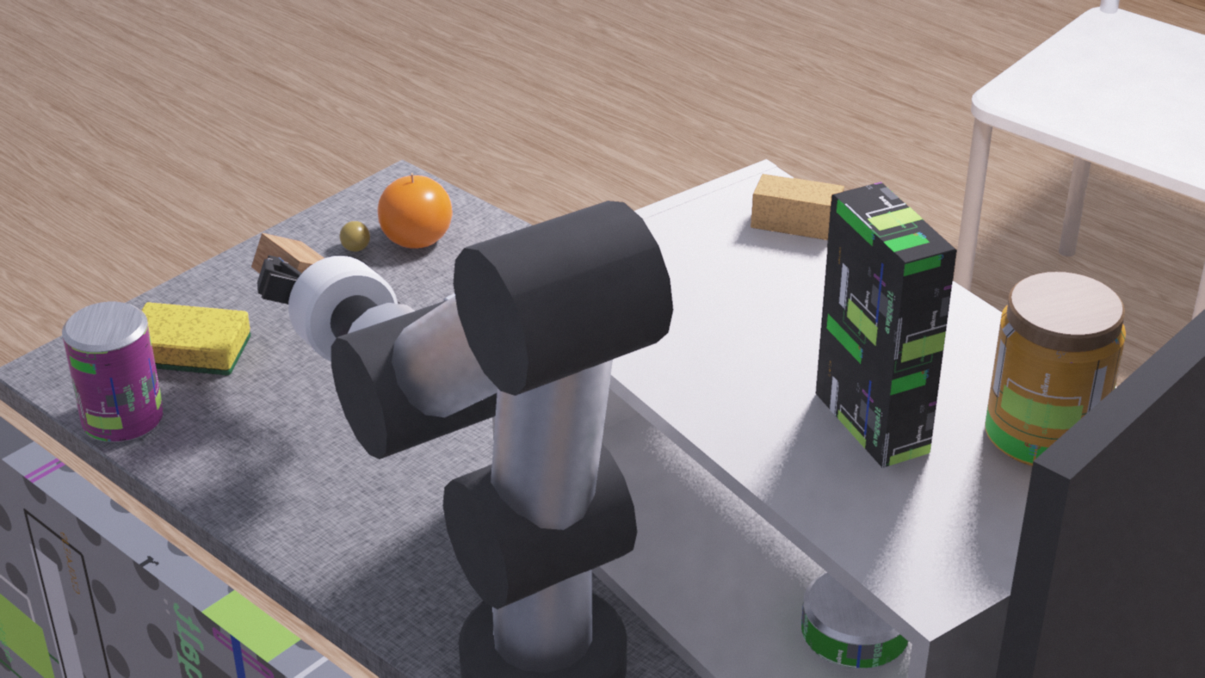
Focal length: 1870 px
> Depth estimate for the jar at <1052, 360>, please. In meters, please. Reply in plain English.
Maybe 1.25 m.
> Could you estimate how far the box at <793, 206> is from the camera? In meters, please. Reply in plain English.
Roughly 1.54 m.
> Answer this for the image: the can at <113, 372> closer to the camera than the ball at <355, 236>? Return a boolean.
True
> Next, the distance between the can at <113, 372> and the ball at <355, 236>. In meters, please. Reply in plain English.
About 0.36 m, straight-line.
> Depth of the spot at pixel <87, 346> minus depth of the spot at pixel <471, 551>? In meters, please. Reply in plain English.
Roughly 0.27 m farther from the camera.
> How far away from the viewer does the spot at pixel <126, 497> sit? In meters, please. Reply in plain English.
2.72 m or so.
